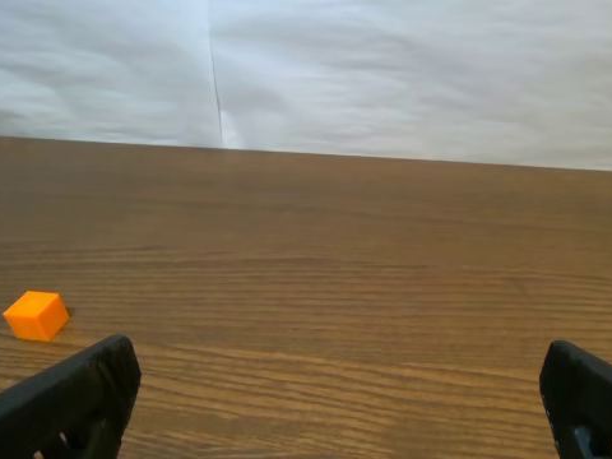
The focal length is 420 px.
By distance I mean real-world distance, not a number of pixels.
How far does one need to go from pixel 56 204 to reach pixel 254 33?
32.8cm

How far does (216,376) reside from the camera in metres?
0.301

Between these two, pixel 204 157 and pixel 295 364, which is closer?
pixel 295 364

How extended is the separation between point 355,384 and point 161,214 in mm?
316

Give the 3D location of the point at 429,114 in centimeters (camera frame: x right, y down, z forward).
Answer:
(17.6, -16.4, 58.4)

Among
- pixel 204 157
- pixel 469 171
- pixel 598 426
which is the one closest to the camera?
pixel 598 426

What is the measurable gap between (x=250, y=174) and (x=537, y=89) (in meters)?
0.408

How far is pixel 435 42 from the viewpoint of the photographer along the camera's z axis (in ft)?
1.747

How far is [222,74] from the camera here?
0.600 m

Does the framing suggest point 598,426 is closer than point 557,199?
Yes

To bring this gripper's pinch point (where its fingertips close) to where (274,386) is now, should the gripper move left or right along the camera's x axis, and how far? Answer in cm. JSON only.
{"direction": "left", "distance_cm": 2.9}

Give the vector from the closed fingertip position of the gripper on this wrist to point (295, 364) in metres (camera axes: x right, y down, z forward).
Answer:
(-0.016, 0.068, 0.210)

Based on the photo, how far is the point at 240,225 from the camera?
47.8cm

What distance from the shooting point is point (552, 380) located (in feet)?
0.293

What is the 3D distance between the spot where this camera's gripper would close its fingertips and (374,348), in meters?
0.231

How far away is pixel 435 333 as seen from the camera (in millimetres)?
329

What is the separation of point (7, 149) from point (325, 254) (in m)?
0.543

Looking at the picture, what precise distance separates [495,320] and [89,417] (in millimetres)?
326

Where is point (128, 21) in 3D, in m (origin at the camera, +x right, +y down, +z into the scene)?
(-0.238, -0.280, 0.581)

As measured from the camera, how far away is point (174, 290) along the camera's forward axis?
385mm

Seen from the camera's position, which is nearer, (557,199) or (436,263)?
(436,263)

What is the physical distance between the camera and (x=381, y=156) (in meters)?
0.629

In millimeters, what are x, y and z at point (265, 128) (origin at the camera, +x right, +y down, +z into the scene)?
(-59, -152, 634)

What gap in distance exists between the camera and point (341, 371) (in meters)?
0.301

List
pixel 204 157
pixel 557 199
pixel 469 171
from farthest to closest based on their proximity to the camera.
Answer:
pixel 204 157 → pixel 469 171 → pixel 557 199

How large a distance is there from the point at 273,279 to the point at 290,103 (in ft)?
1.026

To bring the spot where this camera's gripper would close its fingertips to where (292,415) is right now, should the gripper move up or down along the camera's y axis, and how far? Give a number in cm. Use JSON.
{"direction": "down", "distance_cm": 9.0}
